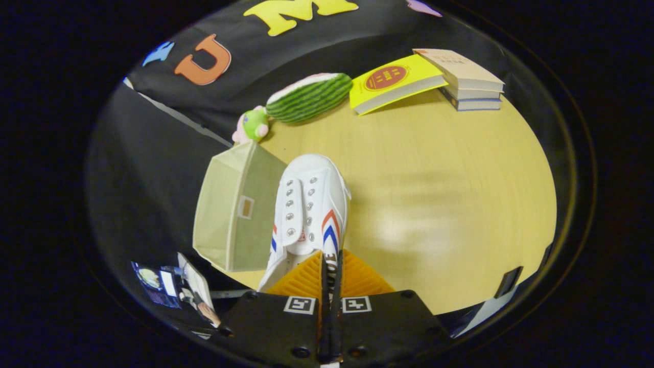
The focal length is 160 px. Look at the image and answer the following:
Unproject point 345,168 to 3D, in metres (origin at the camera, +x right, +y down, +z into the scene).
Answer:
(0.032, -0.043, 0.370)

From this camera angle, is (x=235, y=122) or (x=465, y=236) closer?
(x=465, y=236)

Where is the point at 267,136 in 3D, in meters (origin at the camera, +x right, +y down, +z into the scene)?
(-0.249, -0.218, 0.580)

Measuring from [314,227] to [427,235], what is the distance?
0.214 meters

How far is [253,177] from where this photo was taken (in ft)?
0.926

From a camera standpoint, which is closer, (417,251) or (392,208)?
(417,251)

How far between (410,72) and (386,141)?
0.235 m

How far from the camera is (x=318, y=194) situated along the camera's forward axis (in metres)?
0.155

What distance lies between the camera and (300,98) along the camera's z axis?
0.397 meters

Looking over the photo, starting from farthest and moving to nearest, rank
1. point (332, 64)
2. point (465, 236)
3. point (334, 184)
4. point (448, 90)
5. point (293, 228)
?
point (332, 64)
point (448, 90)
point (465, 236)
point (334, 184)
point (293, 228)

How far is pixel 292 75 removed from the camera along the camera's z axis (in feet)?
1.724

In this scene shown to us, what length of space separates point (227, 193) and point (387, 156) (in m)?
0.428

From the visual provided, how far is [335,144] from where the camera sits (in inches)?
16.42

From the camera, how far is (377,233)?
279mm

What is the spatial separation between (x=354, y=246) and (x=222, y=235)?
354 millimetres

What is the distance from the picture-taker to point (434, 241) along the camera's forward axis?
22.9cm

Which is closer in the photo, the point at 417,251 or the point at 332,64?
the point at 417,251

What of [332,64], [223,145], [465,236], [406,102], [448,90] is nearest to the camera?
[465,236]

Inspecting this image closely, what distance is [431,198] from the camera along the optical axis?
264 mm

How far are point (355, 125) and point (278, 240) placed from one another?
0.389m

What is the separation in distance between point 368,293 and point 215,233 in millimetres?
435

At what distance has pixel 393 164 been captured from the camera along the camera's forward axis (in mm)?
326

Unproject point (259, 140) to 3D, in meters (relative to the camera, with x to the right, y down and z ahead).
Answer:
(-0.274, -0.198, 0.564)
